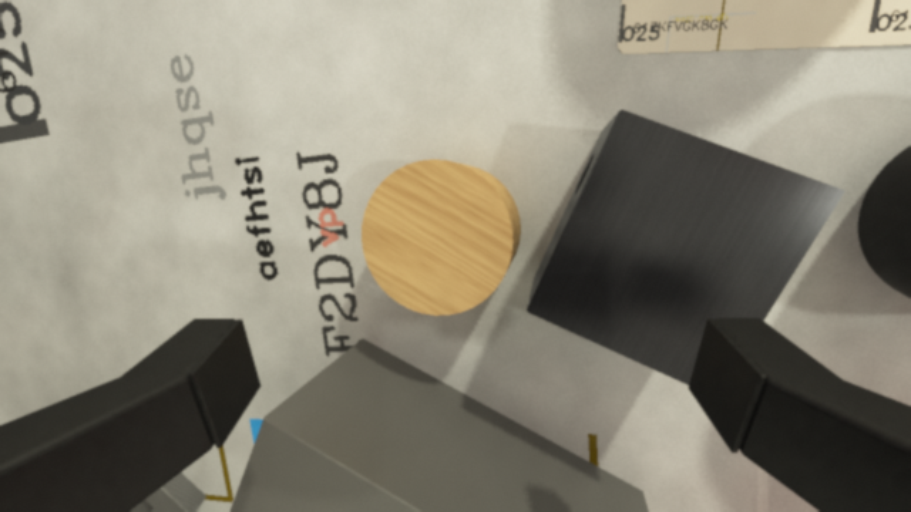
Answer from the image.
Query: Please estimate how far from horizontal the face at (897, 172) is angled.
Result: 82°
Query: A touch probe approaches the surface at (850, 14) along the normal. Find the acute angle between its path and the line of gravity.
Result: 0°
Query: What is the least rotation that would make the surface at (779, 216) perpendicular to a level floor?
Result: 90°
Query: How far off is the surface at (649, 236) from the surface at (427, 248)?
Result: 66 mm
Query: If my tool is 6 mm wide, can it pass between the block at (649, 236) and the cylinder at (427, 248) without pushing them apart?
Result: Yes
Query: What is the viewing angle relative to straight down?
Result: 16°
